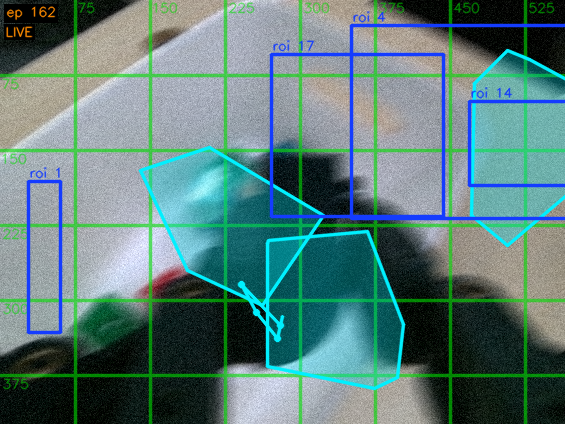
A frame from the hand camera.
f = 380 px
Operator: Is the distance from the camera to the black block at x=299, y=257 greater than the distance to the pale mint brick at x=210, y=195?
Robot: No.
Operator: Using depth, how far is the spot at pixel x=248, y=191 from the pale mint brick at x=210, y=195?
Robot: 2.3 inches.
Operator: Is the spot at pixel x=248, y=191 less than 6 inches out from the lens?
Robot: No.
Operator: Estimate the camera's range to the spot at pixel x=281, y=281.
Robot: 3.5 inches.
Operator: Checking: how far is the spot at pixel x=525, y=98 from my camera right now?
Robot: 18.0 inches.
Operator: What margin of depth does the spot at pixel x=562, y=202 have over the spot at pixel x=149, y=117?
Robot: 5.5 inches.
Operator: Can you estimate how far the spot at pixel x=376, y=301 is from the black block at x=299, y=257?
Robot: 0.8 inches.
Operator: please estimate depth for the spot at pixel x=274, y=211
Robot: 3.7 inches.
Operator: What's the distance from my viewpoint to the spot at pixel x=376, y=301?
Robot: 3.1 inches.
